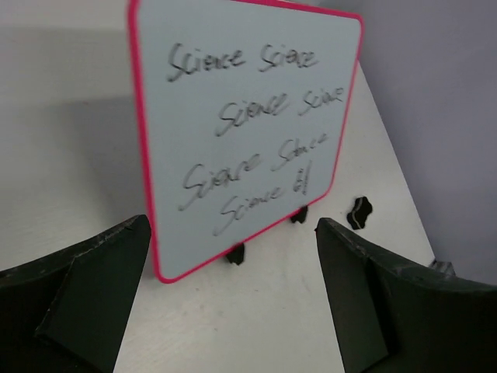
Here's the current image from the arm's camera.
**Euclidean distance, fingertips → the whiteboard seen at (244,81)? Answer in centimetres.**
19.8

